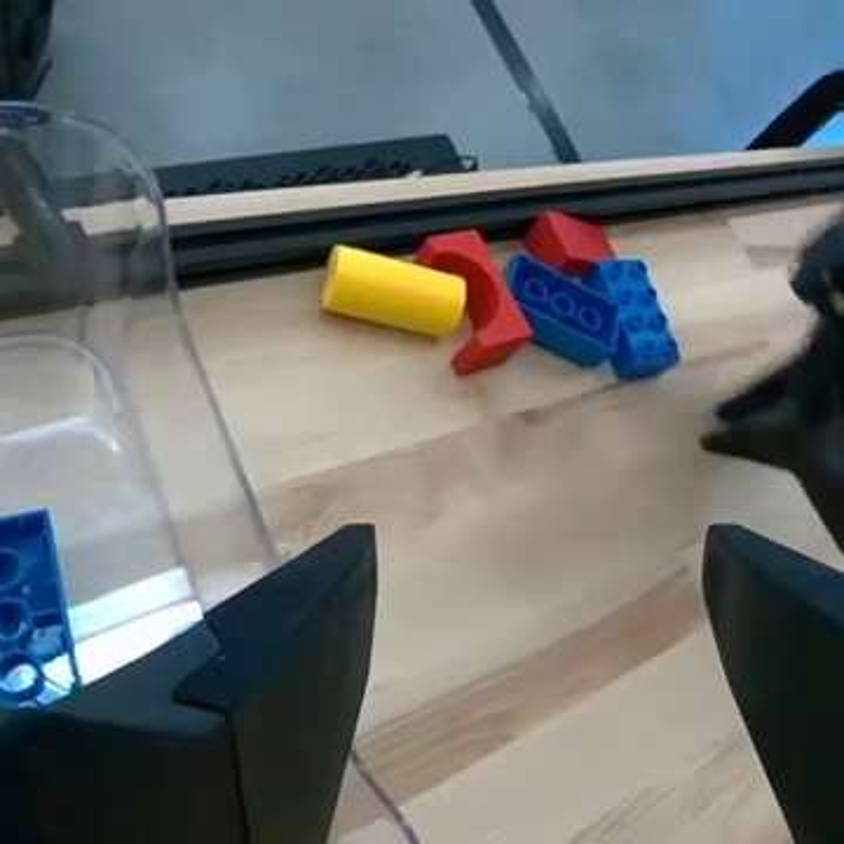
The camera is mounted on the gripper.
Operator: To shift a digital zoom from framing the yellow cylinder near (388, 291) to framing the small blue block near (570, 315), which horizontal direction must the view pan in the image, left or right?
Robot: right
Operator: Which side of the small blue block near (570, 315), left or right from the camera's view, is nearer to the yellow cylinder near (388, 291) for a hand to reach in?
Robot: left
